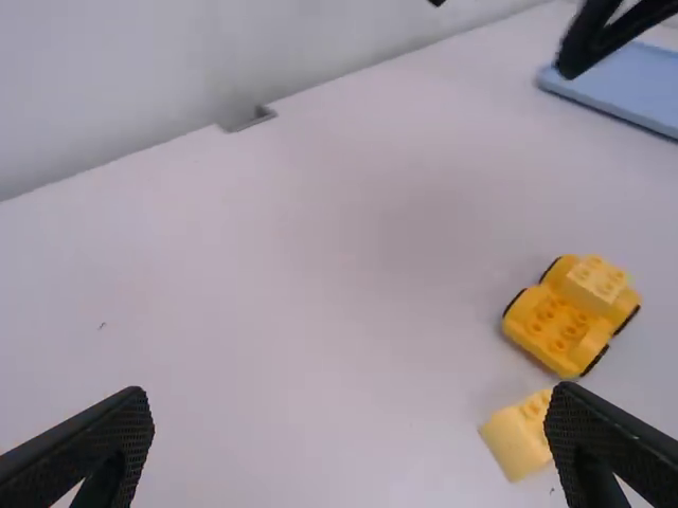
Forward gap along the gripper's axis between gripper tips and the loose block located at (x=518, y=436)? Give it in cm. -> 8.7
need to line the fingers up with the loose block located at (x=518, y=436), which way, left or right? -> right
